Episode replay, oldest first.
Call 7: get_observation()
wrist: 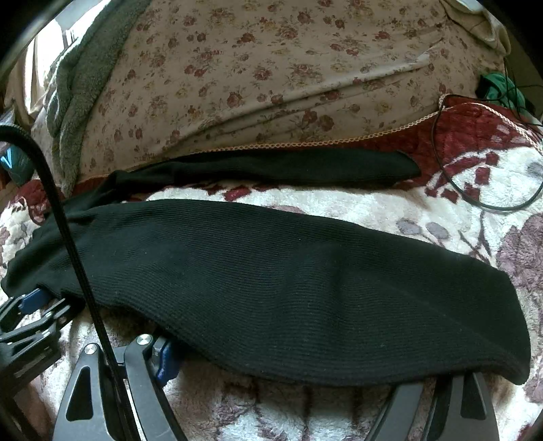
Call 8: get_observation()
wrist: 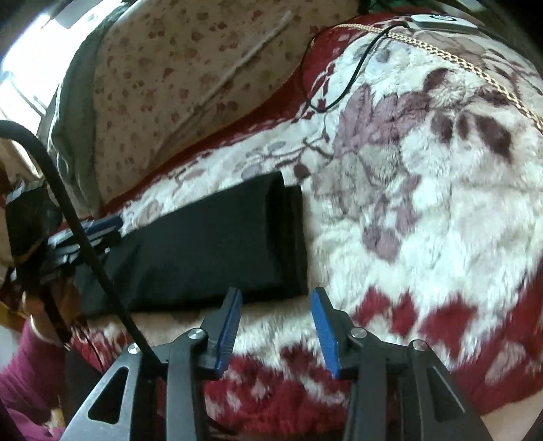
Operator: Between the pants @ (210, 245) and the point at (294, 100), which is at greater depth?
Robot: point at (294, 100)
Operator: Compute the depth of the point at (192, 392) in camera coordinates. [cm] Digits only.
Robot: 4.8
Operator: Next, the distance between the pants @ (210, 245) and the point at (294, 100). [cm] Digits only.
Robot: 29.9
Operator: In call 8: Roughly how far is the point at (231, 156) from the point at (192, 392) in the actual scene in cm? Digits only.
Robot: 29.6
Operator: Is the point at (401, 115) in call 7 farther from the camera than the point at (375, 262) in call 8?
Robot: Yes
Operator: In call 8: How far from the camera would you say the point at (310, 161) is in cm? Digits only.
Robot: 21.8
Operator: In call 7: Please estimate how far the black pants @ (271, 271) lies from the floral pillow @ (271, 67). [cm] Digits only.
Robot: 32.0
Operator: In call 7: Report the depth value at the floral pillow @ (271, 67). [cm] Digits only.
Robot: 24.6
